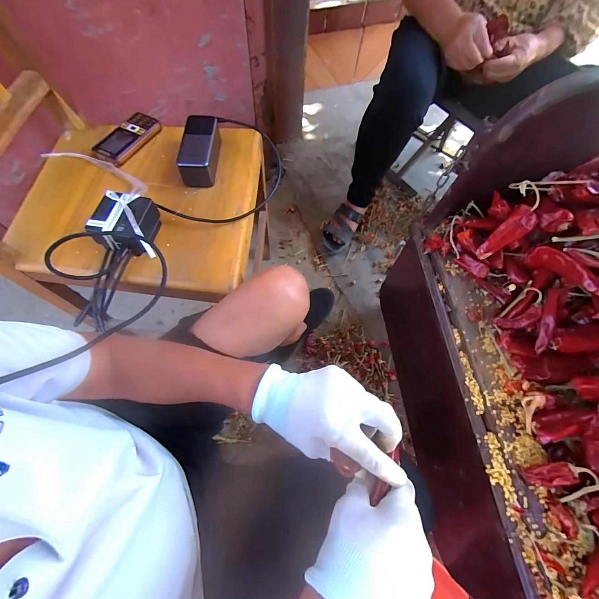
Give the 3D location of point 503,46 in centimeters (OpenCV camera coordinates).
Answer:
(40.3, -50.1, 57.5)

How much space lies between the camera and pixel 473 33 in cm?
52.6

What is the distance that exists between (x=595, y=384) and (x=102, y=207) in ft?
2.197

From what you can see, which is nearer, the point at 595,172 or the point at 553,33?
the point at 595,172

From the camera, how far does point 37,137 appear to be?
1.839ft

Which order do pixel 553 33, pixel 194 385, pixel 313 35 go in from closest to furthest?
1. pixel 194 385
2. pixel 553 33
3. pixel 313 35

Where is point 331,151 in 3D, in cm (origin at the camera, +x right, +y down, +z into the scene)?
(11.5, -53.7, 105.5)

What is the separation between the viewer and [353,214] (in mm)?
906

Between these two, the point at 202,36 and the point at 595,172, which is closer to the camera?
the point at 595,172

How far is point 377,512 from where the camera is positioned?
9.73 inches

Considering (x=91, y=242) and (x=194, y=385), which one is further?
(x=91, y=242)

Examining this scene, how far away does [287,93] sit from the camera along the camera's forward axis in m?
0.957

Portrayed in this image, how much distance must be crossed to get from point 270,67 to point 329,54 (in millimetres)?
378

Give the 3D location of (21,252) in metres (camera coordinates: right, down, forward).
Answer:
(-0.420, -0.070, 0.437)

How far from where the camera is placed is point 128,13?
505 mm

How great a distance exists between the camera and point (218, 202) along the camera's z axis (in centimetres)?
50.5

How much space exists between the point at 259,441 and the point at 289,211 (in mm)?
722

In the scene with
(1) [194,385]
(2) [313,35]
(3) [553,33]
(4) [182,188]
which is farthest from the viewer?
(2) [313,35]

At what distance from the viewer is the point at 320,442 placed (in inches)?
10.61

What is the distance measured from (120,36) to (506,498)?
90.6cm

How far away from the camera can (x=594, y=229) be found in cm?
33.4

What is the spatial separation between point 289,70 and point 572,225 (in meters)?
0.870

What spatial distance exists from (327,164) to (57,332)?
97.7 cm
